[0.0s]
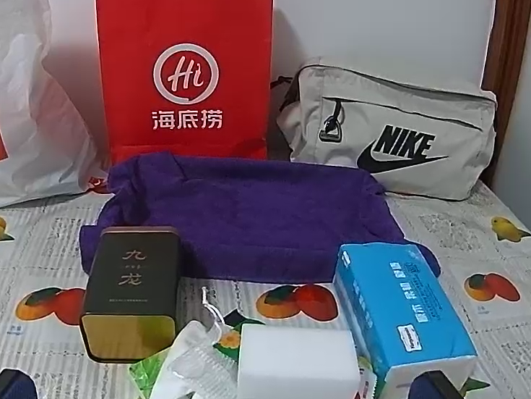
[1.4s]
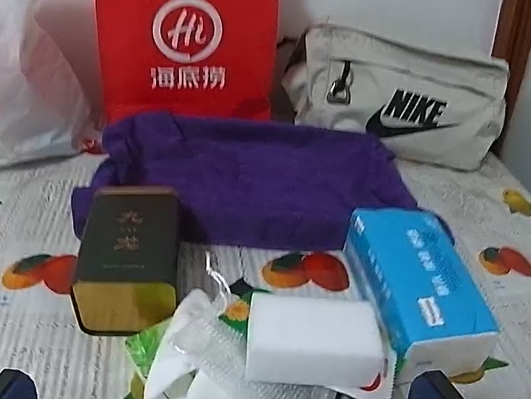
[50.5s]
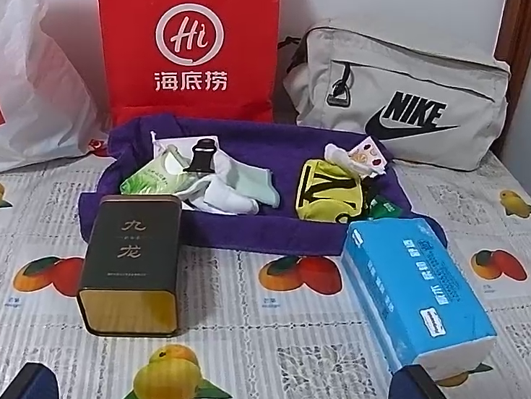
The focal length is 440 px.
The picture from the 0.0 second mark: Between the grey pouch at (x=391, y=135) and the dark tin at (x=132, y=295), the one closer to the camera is the dark tin.
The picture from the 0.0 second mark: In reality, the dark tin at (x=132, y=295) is eight centimetres wide.
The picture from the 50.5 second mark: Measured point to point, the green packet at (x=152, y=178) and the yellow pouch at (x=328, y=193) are twenty centimetres apart.
